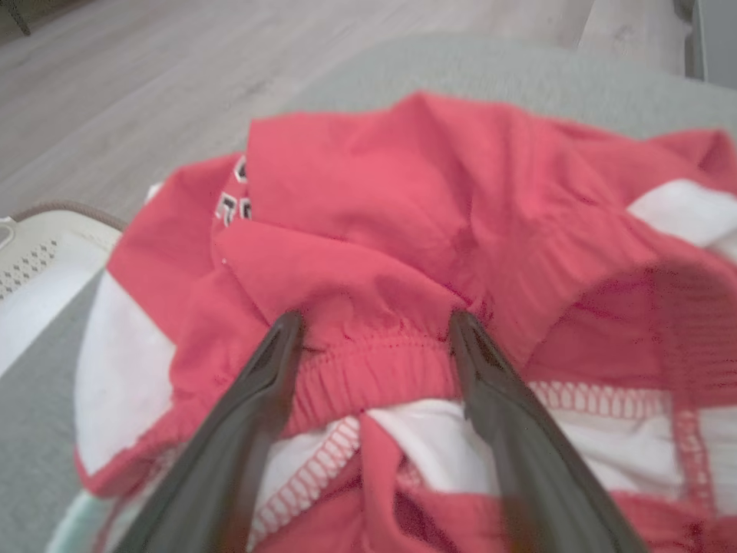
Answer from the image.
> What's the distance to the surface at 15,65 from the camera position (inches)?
about 39.6 inches
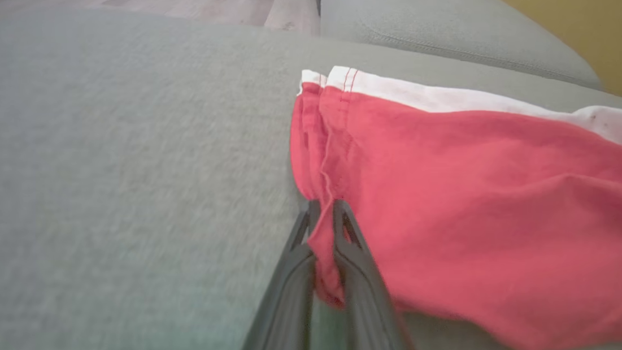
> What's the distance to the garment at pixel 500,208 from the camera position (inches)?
about 4.6 inches
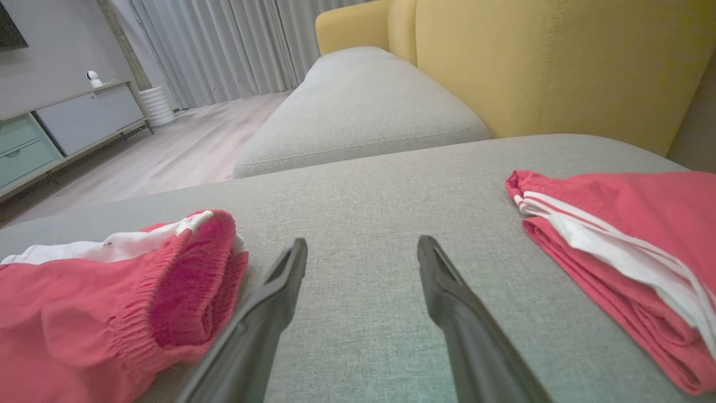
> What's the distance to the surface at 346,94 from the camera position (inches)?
about 29.7 inches
